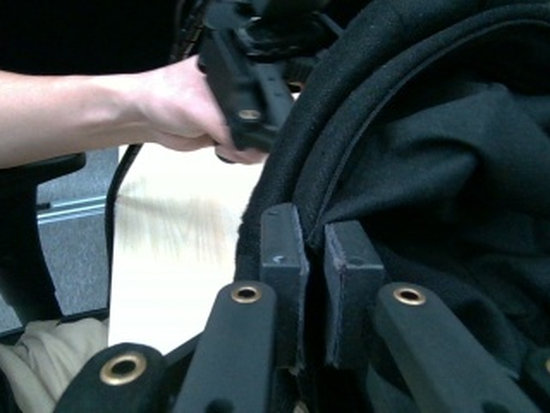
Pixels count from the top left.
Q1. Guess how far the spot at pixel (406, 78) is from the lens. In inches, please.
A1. 3.8 in

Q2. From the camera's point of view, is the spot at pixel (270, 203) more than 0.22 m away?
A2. no

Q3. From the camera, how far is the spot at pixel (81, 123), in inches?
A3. 11.2 in

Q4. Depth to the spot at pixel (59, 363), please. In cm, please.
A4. 37.8 cm

